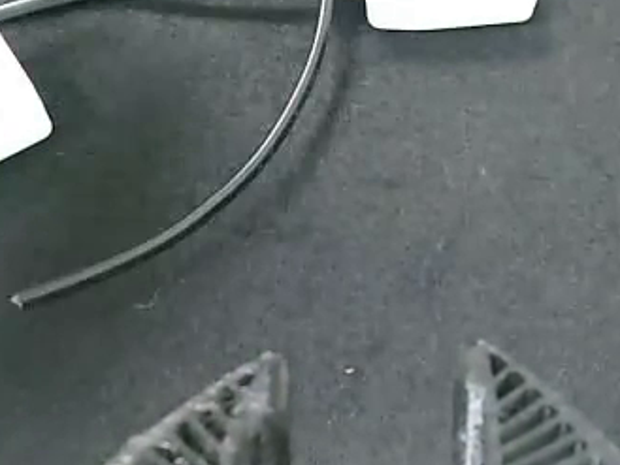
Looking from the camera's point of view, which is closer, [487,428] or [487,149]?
[487,428]

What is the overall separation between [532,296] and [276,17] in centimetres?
10.8

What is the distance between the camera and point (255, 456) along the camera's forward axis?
0.12m

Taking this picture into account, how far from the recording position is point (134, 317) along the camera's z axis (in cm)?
21.6

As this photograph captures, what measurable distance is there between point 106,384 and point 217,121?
7.7 centimetres

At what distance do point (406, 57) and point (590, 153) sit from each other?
0.192 feet

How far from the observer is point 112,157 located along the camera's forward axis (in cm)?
23.4

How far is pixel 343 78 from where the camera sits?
24.2cm

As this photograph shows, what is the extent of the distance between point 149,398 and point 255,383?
9.2 cm

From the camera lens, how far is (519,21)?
0.25m

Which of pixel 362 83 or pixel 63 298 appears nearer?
pixel 63 298

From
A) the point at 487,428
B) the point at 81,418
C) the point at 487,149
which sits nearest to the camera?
the point at 487,428

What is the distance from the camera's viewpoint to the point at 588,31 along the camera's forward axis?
0.813 ft

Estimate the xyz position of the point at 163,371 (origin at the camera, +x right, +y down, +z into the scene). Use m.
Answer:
(-0.036, 0.034, 0.211)

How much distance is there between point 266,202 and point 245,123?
25 millimetres

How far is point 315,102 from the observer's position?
0.24 metres

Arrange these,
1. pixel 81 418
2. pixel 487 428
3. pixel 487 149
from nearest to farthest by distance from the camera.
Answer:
1. pixel 487 428
2. pixel 81 418
3. pixel 487 149

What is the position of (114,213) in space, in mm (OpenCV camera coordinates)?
(-51, -5, 227)

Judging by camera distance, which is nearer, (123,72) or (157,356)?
(157,356)

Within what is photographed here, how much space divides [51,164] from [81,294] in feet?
0.12

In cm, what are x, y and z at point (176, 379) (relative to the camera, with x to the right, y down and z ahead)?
(-3.3, 3.6, 21.0)

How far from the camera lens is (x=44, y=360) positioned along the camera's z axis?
0.698 feet

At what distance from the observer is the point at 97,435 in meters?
0.20
